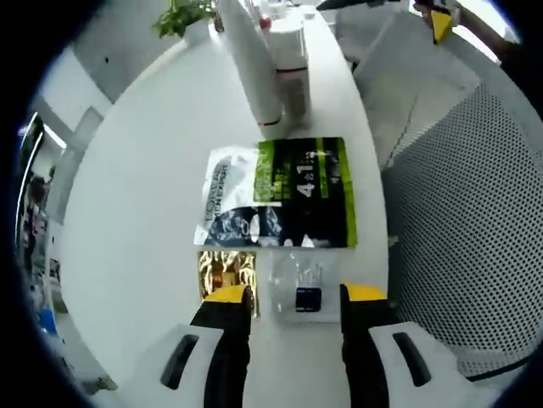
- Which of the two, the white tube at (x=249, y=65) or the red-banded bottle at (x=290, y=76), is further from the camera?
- The red-banded bottle.
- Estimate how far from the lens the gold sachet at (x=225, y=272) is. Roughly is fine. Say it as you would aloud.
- One hundred fifty-six millimetres.
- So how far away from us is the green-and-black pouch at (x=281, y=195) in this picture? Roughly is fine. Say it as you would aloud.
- One hundred sixty-nine millimetres.
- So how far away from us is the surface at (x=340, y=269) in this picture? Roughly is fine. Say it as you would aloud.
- One hundred forty-four millimetres.
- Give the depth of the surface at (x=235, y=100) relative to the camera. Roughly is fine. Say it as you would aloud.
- Two hundred thirty-four millimetres.
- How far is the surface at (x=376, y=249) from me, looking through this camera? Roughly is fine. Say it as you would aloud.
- One hundred forty-five millimetres.
